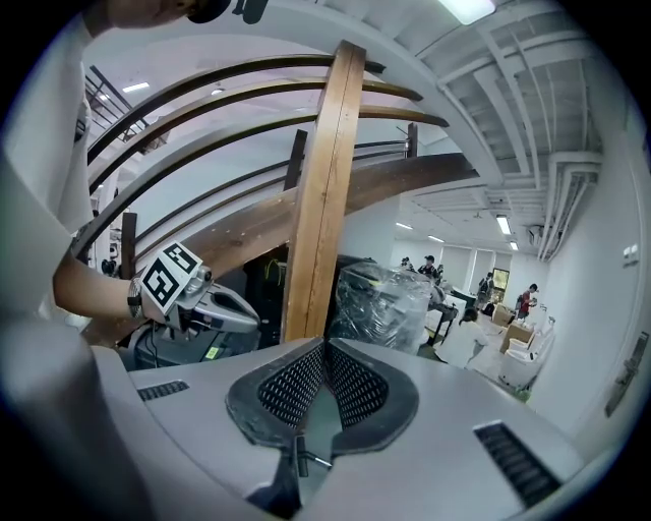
### What's the z-distance of the spot at column 294, row 152 from the camera? Answer in millimeters. Reply in plain English.
From where the picture was taken, the spot at column 294, row 152 is about 1676 mm away.

### What's the z-distance of the spot at column 308, row 275 from the camera? Answer in millimeters. Reply in plain English.
From where the picture was taken, the spot at column 308, row 275 is about 513 mm away.

### What's the z-distance of the spot at column 285, row 323 from the camera? Answer in millimeters. Reply in plain English.
From where the picture was taken, the spot at column 285, row 323 is about 534 mm away.

### What's the z-distance of the spot at column 374, row 126 from the camera? Answer in millimeters. Reply in plain English.
From where the picture was taken, the spot at column 374, row 126 is about 1989 mm away.

### What's the z-distance of the spot at column 322, row 138 from the camera? Answer in millimeters. Reply in plain English.
From where the picture was taken, the spot at column 322, row 138 is about 448 mm away.

### What's the z-distance of the spot at column 233, row 192 from the camera? Answer in millimeters. Reply in plain English.
From where the picture was taken, the spot at column 233, row 192 is about 1530 mm away.

### what is distance between the spot at column 285, row 323 and the spot at column 322, row 138
Answer in millimeters. Reply in plain English.
Straight-line distance, the spot at column 285, row 323 to the spot at column 322, row 138: 673 mm.

### In this picture, how far from the camera is the spot at column 323, row 152? Answer in millimeters. Reply in plain English.
The spot at column 323, row 152 sits 458 mm from the camera.

